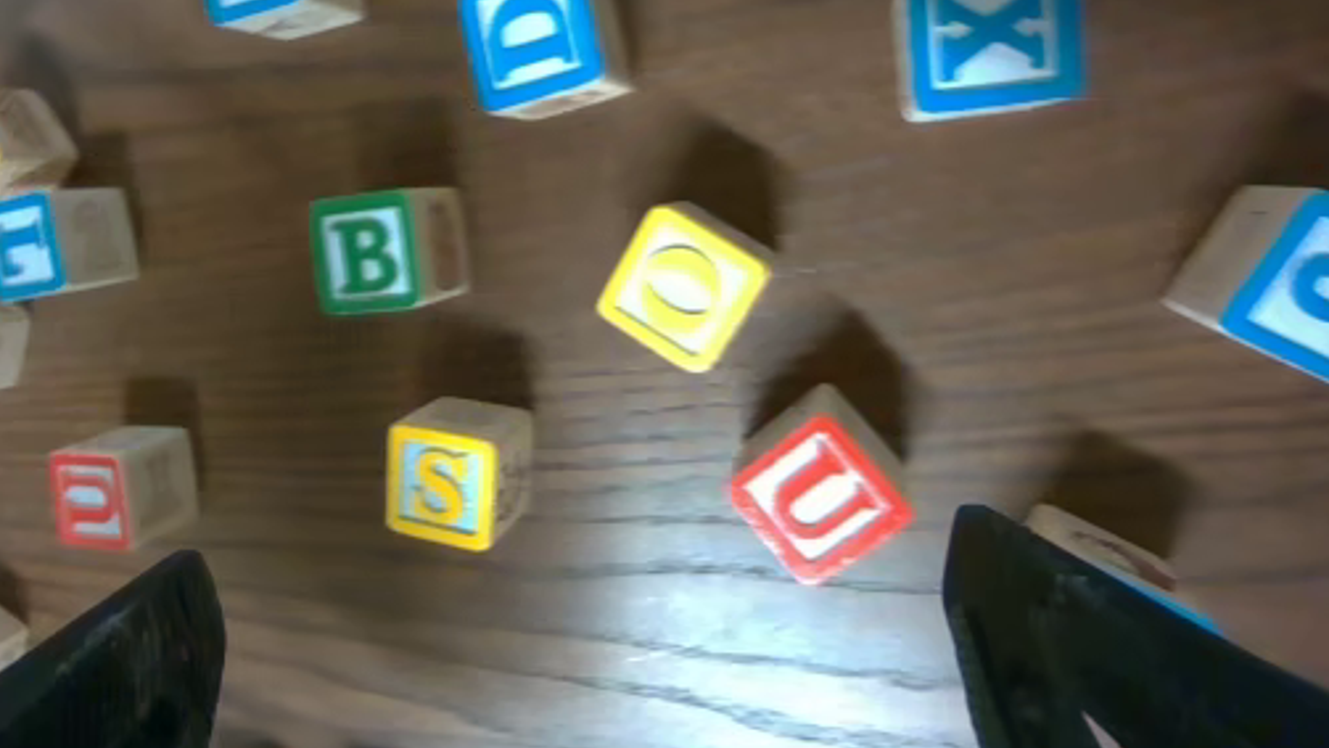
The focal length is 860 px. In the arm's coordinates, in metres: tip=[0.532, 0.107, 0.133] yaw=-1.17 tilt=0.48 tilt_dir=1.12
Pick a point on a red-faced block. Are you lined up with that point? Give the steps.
Red-faced block: at (817, 479)
Going straight down, the gripper lands at: (725, 384)
Error right in the picture: about 0.025 m
Error up in the picture: about -0.015 m
Picture right, in the arm's axes = (cos(yaw), sin(yaw)) = (cos(-1.17), sin(-1.17)) = (0.390, -0.921)
Picture up, in the arm's axes = (-sin(yaw), cos(yaw)) = (0.921, 0.390)
Move = error right * picture right + error up * picture up = 0.025 * (0.390, -0.921) + (-0.015) * (0.921, 0.390) = (-0.004, -0.029) m
Goal = tip + move = (0.532, 0.107) + (-0.004, -0.029) = (0.528, 0.078) m
Length of the move = sqrt((-0.004)^2 + (-0.029)^2) = 0.029 m
Lined up (within 0.02 m)? 0.029 >= 0.02, so no
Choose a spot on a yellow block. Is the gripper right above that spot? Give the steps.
Yellow block: at (688, 278)
Going straight down, the gripper lands at: (725, 384)
Error right in the picture: about -0.004 m
Error up in the picture: about 0.029 m
Picture right, in the arm's axes = (cos(yaw), sin(yaw)) = (cos(-1.17), sin(-1.17)) = (0.390, -0.921)
Picture up, in the arm's axes = (-sin(yaw), cos(yaw)) = (0.921, 0.390)
Move = error right * picture right + error up * picture up = -0.004 * (0.390, -0.921) + 0.029 * (0.921, 0.390) = (0.025, 0.015) m
Goal = tip + move = (0.532, 0.107) + (0.025, 0.015) = (0.557, 0.122) m
Length of the move = sqrt(0.025^2 + 0.015^2) = 0.029 m
Lined up (within 0.02 m)? 0.029 >= 0.02, so no
